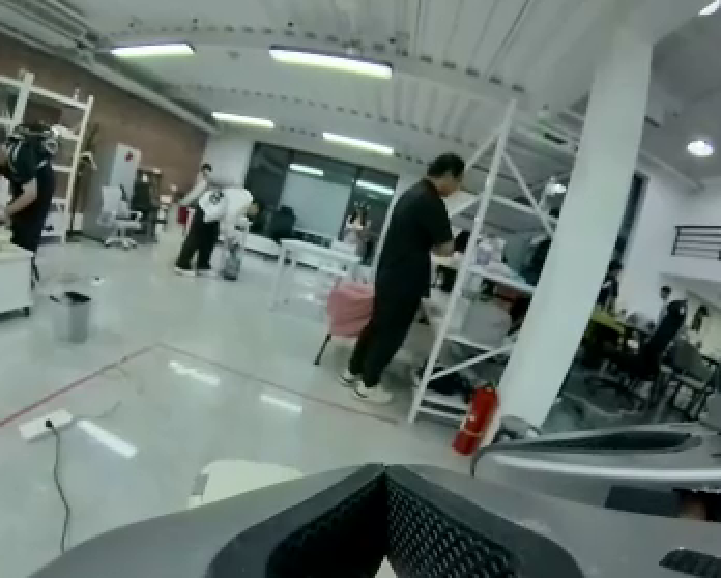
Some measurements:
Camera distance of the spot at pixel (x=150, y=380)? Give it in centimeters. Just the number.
143.2
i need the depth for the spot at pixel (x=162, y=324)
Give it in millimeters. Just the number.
2080
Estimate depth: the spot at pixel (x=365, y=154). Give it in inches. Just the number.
193.6
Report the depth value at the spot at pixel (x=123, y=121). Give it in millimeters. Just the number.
3886
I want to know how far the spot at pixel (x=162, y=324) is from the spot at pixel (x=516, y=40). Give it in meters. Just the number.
3.426
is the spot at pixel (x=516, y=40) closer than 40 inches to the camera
Nope
